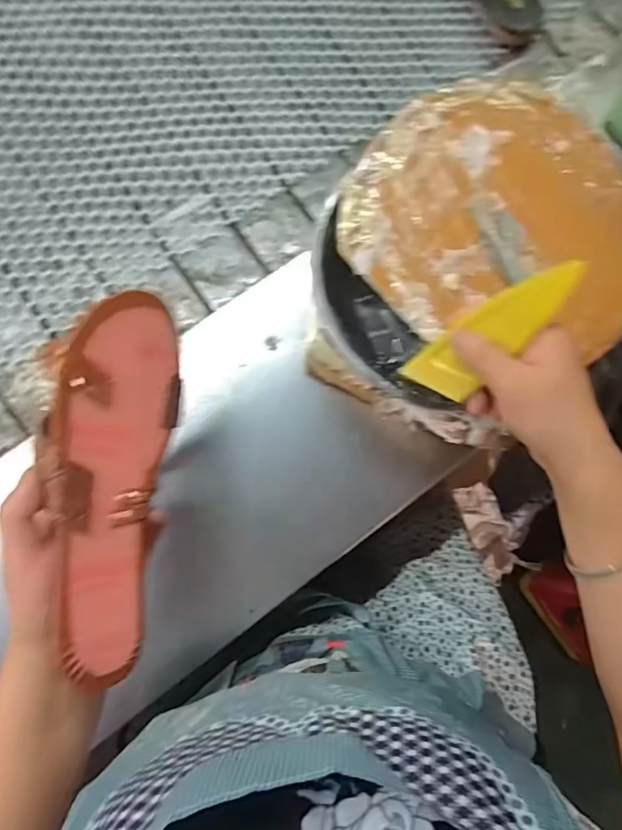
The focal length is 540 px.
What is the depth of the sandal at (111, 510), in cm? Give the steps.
Edges: (137, 289), (75, 679)
Real size ≈ 25.5 cm
Size in the image = √((137 − 75)² + (679 − 289)²) = 395 px
Distance from the camera = focal length × real size ÷ size in the image = 540 × 25.5 ÷ 395 = 34.9 cm
